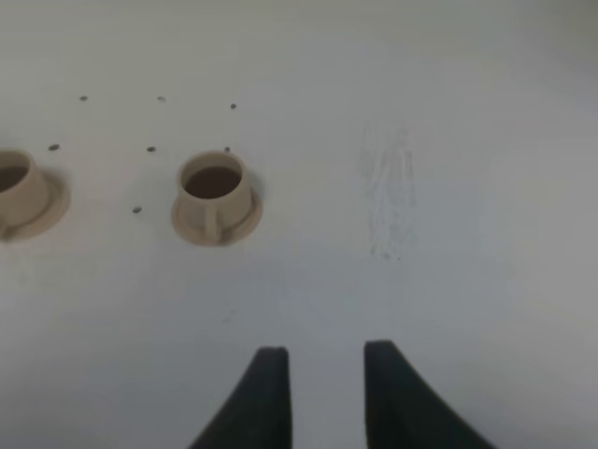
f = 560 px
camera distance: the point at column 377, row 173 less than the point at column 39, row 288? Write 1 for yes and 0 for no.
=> 0
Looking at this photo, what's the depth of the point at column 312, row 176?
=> 48 cm
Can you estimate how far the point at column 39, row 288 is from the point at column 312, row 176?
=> 23 cm
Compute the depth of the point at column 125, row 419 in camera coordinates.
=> 12 cm
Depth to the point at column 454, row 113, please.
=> 53 cm
